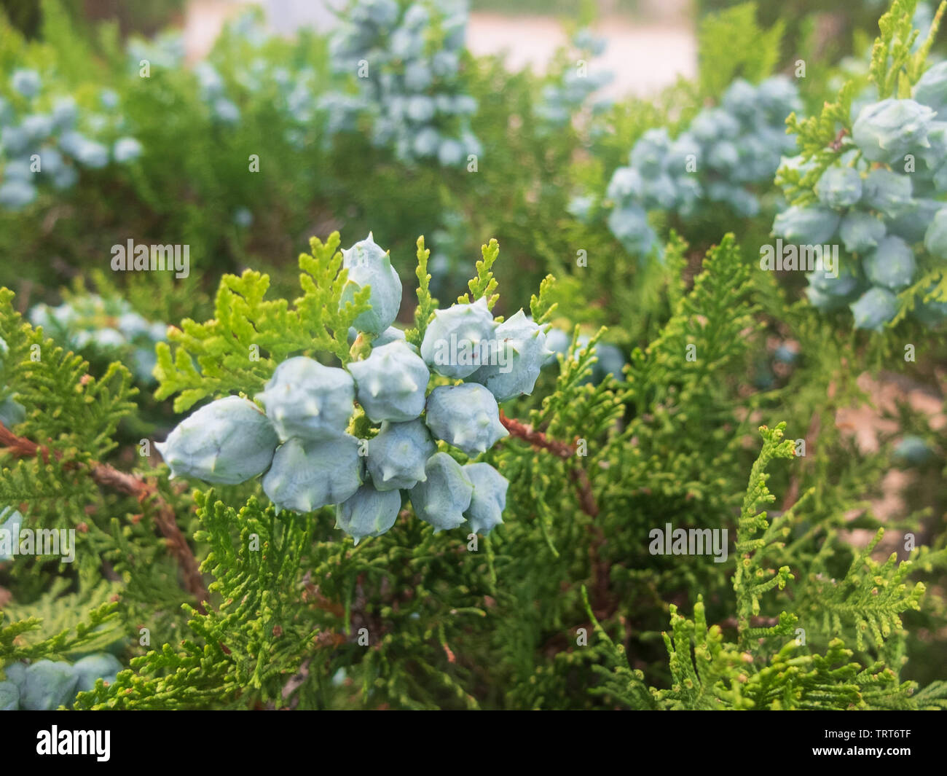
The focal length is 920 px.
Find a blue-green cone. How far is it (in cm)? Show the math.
Location: (221, 442)
Edge pixels: (161, 455), (275, 431)
Size in the image = √((275 - 161)² + (455 - 431)²) = 116 px
Real size ≈ 1.8 cm
Depth = focal length × real size / size in the image = 920 × 1.8 / 116 = 14.3 cm
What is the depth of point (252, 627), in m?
0.159
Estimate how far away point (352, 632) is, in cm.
18.9
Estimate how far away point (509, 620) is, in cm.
19.7
